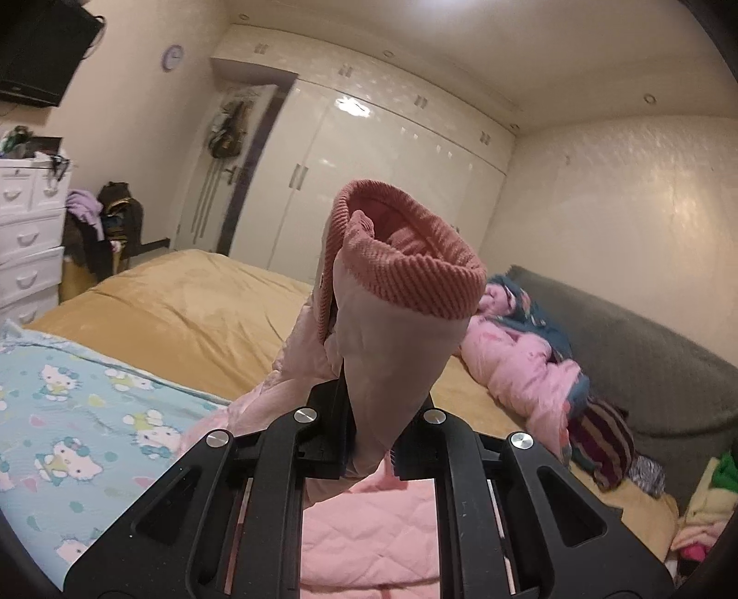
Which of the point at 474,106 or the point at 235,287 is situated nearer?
the point at 235,287

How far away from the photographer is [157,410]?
0.384 m

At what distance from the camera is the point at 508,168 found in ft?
8.764

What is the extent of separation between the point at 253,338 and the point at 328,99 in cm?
232.1

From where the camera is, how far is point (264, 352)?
768 millimetres

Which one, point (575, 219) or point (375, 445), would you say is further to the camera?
point (575, 219)

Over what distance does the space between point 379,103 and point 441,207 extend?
1.192 metres

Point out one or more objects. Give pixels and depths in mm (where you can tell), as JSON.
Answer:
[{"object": "mustard-yellow bed", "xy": [184, 314], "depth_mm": 747}, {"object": "grey headboard", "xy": [646, 378]}, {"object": "pink quilted jacket", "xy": [369, 529], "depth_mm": 286}, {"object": "cartoon-cat print sheet", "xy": [69, 415]}]

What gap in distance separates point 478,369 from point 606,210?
1556 mm

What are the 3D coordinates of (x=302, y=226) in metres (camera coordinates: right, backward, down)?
(-0.587, -2.447, -0.605)

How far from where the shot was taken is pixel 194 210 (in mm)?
2567

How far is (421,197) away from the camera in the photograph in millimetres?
2589

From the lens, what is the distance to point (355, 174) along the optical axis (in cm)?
240.4

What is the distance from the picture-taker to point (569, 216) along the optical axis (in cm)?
178.2

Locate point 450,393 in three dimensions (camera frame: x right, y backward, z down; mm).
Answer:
(300, -959, 365)

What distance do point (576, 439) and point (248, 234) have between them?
2.662 m

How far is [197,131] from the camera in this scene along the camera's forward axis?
2354mm

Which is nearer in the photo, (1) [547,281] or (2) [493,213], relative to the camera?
(1) [547,281]
